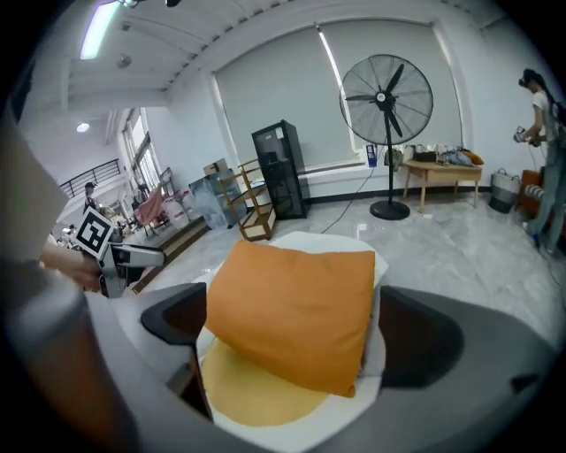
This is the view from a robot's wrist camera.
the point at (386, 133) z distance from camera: 0.86 meters
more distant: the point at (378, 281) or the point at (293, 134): the point at (293, 134)
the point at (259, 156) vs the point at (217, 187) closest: the point at (259, 156)
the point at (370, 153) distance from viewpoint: 1.37 meters
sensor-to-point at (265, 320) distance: 0.29 meters
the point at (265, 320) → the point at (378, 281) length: 0.33 meters
